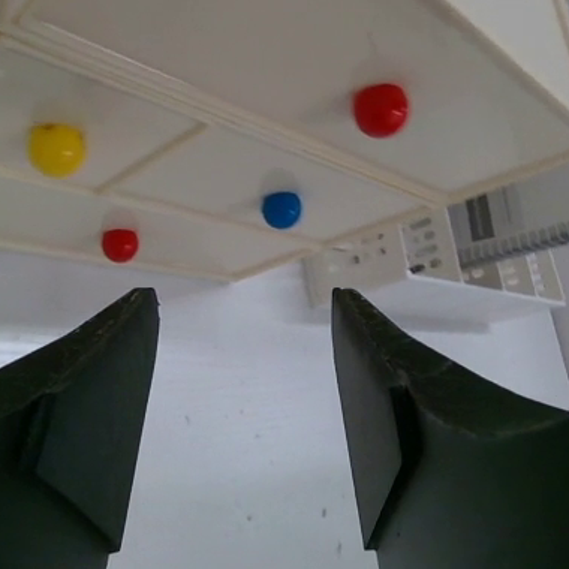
Someone behind the camera is looking at the yellow knob at [57, 145]. Which way should they turn their head to see the red knob at [381, 107], left or right?
Right.

Suppose the picture is spun 180°: on which side of the red knob at [381, 107] does the yellow knob at [57, 145] land, left or right?
Right.

